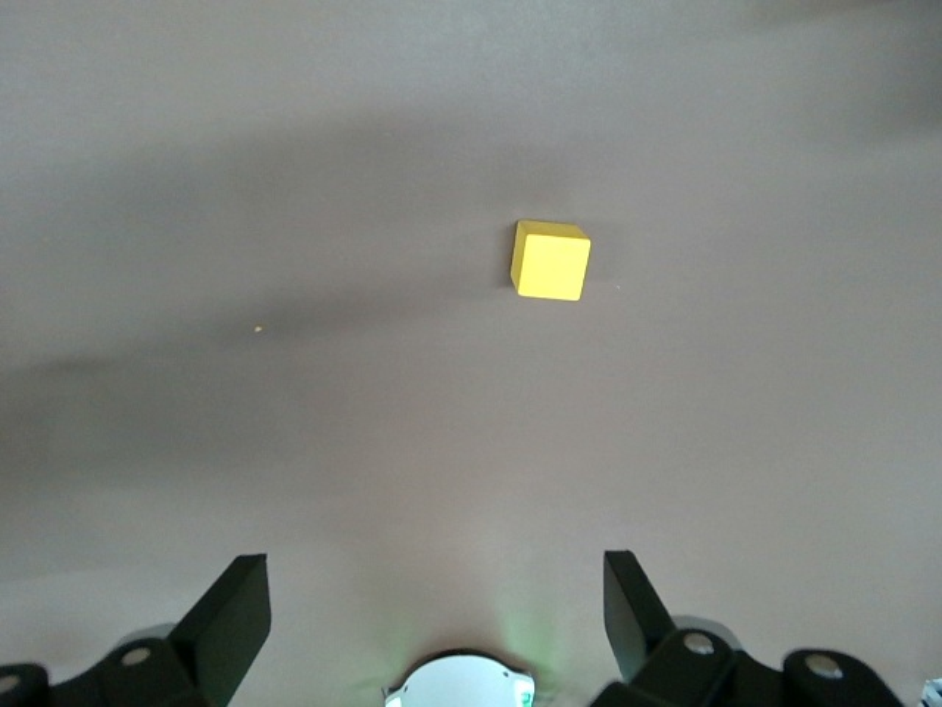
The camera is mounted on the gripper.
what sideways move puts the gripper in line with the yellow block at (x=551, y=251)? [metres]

I'd say 0.072 metres right.

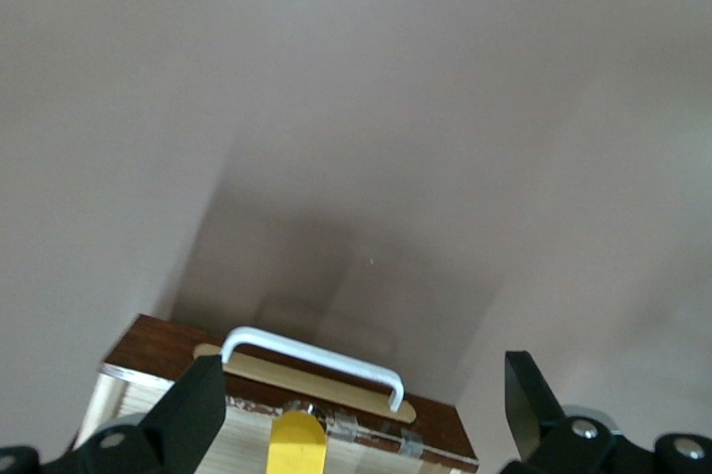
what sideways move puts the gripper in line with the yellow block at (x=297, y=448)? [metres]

I'd say 0.074 metres left.

